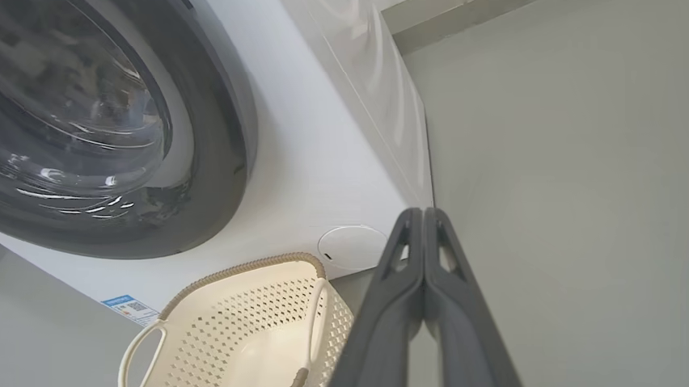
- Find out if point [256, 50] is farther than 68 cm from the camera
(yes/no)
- no
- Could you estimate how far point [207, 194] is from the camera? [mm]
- roughly 507 mm
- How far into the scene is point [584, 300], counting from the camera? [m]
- roughly 0.462 m
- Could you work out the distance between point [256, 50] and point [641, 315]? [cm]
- roughly 52.4 cm
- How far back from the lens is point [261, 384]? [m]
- roughly 0.656 m
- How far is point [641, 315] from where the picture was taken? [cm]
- roughly 41.4 cm
